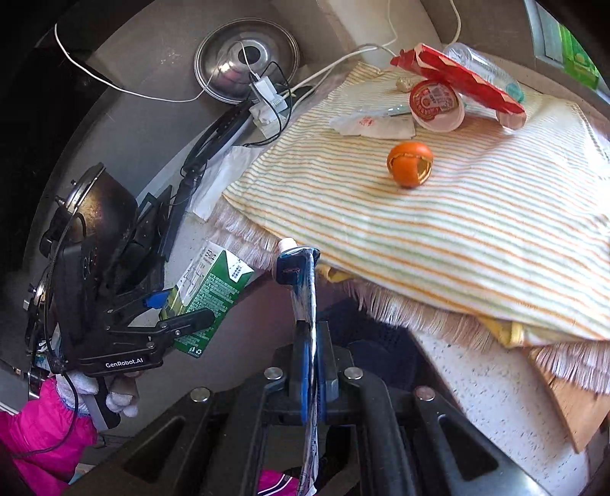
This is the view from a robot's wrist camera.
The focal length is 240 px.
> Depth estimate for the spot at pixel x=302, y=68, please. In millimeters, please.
Estimated at 545mm.
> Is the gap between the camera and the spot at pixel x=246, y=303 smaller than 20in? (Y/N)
Y
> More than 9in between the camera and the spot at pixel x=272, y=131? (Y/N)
Y
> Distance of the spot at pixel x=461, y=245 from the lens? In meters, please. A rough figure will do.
About 0.15m.
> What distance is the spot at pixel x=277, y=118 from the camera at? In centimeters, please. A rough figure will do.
40cm or so.
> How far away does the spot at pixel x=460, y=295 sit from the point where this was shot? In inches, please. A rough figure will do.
The camera is 6in from the spot at pixel x=460, y=295.
